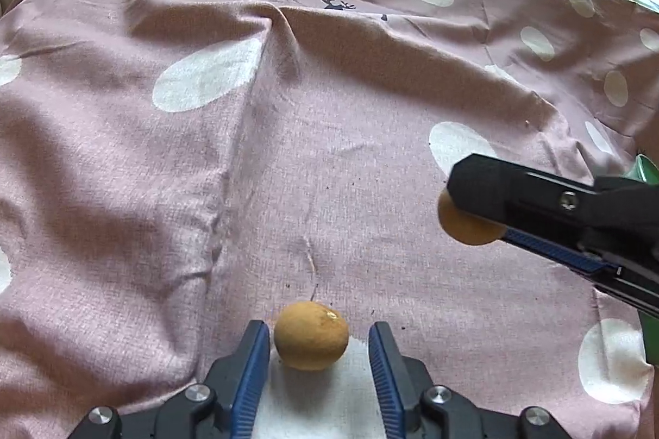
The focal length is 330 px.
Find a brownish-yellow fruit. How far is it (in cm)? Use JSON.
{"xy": [312, 334], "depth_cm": 11.0}
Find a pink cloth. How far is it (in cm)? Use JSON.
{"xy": [221, 113], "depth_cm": 13.1}
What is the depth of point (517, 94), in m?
0.236
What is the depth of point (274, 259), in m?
0.142
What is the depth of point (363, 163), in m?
0.181
